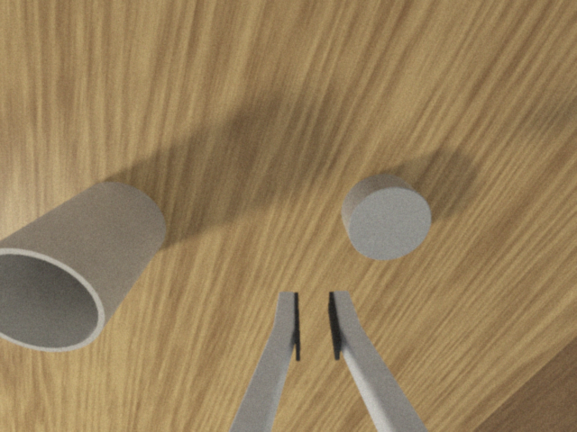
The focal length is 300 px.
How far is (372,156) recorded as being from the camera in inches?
8.25

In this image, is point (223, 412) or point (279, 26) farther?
point (223, 412)

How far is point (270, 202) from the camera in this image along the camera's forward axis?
0.22 meters

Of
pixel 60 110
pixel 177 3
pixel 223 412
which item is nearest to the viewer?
pixel 177 3

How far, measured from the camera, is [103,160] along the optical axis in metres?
0.21

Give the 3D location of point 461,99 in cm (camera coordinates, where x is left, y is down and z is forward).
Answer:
(-11.3, -7.6, 19.4)

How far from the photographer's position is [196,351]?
11.52 inches

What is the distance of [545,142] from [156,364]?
38.3 centimetres

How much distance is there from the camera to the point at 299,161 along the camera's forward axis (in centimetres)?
21.0

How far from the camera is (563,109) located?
0.650 ft

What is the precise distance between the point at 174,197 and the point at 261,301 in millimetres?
118

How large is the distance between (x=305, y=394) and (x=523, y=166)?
0.975ft

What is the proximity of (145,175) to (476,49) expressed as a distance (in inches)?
9.10

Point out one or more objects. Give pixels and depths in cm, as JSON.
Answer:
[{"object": "cylinder", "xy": [385, 217], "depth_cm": 20.0}, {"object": "mug", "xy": [88, 248], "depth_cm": 15.3}]

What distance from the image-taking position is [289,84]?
0.618 ft

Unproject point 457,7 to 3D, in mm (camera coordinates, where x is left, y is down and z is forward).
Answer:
(-98, -121, 172)

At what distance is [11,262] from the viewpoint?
6.63 inches

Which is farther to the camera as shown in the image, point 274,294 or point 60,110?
point 274,294
